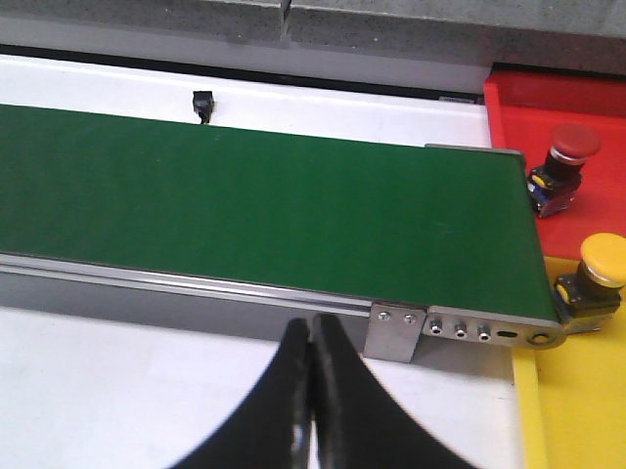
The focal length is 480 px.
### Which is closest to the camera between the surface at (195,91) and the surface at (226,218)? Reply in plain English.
The surface at (226,218), it seems.

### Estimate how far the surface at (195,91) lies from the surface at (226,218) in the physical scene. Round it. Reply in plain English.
The distance is about 24 centimeters.

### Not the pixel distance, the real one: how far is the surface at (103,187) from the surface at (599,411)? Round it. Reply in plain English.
The distance is about 37 centimeters.

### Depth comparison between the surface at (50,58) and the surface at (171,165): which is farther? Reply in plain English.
I think the surface at (50,58).

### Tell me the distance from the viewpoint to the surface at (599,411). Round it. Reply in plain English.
31 centimeters from the camera.

